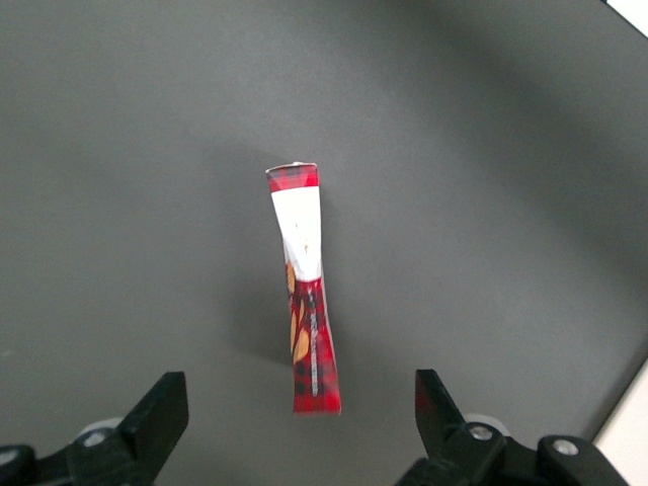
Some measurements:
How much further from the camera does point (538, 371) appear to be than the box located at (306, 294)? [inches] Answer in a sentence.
Measured from the camera, point (538, 371) sits behind the box located at (306, 294) by 4.8 inches.
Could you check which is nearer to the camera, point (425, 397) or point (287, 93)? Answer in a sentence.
Of point (425, 397) and point (287, 93), the one in front from the camera's view is point (425, 397).
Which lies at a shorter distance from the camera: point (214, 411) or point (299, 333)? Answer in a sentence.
Between point (214, 411) and point (299, 333), the one that comes first in depth is point (299, 333).
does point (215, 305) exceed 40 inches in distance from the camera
Nope.
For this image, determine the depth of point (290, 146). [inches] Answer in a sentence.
From the lens, point (290, 146) is about 16.1 inches away.
